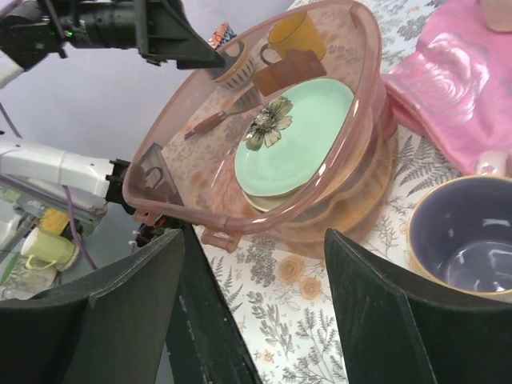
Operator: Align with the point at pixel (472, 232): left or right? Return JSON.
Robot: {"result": "right"}
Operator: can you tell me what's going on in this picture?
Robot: a robot arm is reaching over a clear pinkish tub with a pale green plate and other kitchen things in it, on a patterned table next to a pink cloth and a dark mug.
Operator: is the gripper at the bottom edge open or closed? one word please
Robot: open
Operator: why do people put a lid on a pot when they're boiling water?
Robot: it traps the heat so the water boils faster.
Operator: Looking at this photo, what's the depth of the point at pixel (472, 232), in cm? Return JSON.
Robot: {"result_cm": 27.0}
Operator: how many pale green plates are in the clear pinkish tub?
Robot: just one
